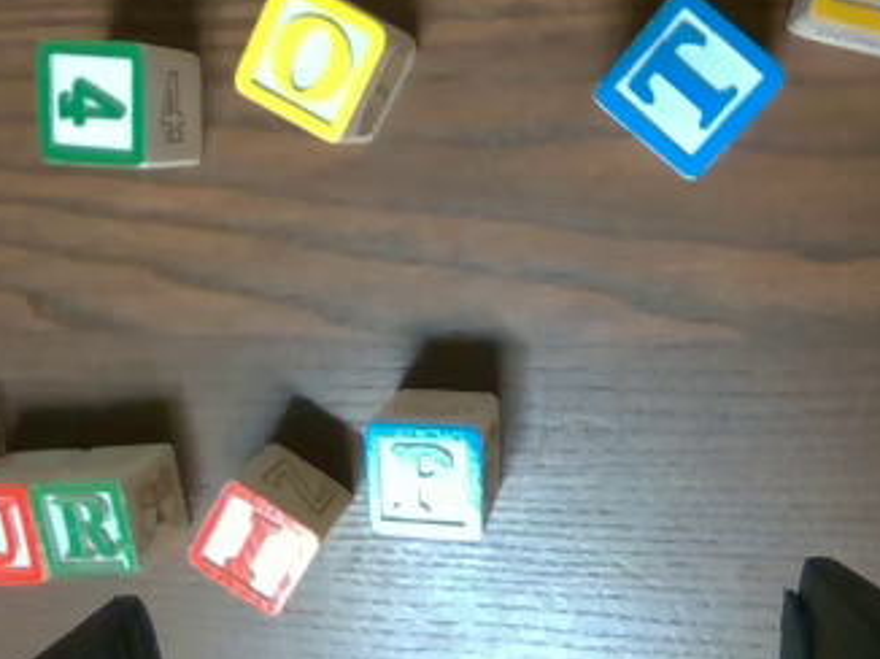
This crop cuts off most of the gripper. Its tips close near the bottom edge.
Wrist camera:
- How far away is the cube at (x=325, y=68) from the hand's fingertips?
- ~14.8 cm
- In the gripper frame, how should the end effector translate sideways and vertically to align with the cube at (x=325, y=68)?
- left 3.0 cm, up 4.2 cm
